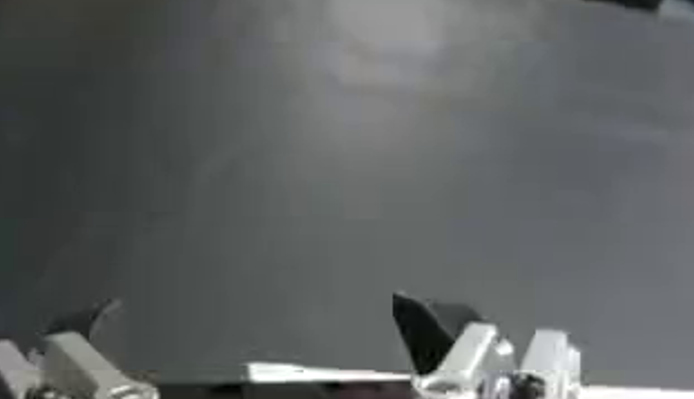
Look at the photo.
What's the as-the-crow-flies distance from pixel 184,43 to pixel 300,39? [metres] Roughly 0.075 m in a straight line.
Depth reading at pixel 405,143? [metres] 0.404 m, roughly.
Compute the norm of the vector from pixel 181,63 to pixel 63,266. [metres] About 0.162 m.
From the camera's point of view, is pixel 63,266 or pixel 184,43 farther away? That's pixel 184,43.
